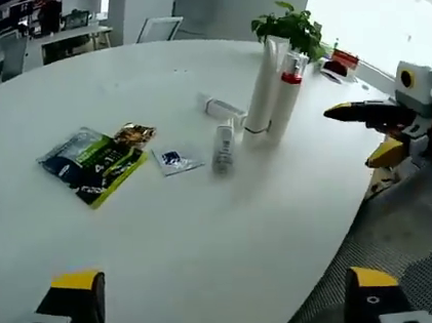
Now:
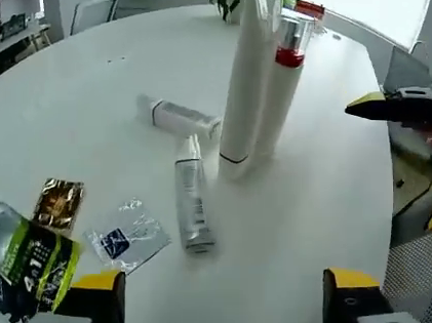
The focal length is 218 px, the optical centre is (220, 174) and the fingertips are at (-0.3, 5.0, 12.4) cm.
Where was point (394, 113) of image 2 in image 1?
[360, 116]
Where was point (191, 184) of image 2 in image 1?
[224, 136]
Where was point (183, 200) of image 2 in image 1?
[217, 145]
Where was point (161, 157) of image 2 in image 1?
[208, 128]
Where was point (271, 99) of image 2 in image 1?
[278, 101]
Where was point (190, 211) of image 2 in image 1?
[220, 146]
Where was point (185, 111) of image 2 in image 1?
[228, 106]
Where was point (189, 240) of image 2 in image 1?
[217, 160]
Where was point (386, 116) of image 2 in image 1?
[353, 118]
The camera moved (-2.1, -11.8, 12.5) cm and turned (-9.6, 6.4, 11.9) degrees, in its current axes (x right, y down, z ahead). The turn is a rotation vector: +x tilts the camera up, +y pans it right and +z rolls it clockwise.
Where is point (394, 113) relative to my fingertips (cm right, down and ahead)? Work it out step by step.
Match in image 1: (360, 116)
Lens distortion: too large to triangulate
Estimated depth ≈ 16.3 cm
Right of the camera ≈ 17.9 cm
Down from the camera ≈ -6.3 cm
From the fingertips = (right, down, depth) − fingertips = (17.9, -6.3, 16.3) − (-0.3, 5.0, 12.4) = (18.2, -11.3, 3.9) cm
Between the fingers? no
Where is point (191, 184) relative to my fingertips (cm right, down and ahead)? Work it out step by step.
Match in image 1: (224, 136)
Lens distortion: small
Without the rotation = (224, 136) rotated by (9.6, -6.4, -11.9) degrees = (187, 99)
Shift in y = 99 − 184 = -85 px
Pixels from centre = 99 − 174 = -75 px
Depth = (focal length × move down − pixels from centre × move ahead) ÷ shift = (218 × (-11.8) − (-75) × 12.5) ÷ (-85) = (-2572.4 − (-937.5)) ÷ (-85) = -1634.9 ÷ (-85) = 19.2 cm
Right of the camera = (x − centre x) × depth ÷ focal length = (191 − 220) × 19.2 ÷ 218 = -2.6 cm
Down from the camera = (y − centre y) × depth ÷ focal length = (184 − 174) × 19.2 ÷ 218 = 0.9 cm
From the fingertips = (right, down, depth) − fingertips = (-2.6, 0.9, 19.2) − (-0.3, 5.0, 12.4) = (-2.3, -4.1, 6.8) cm
Between the fingers? no
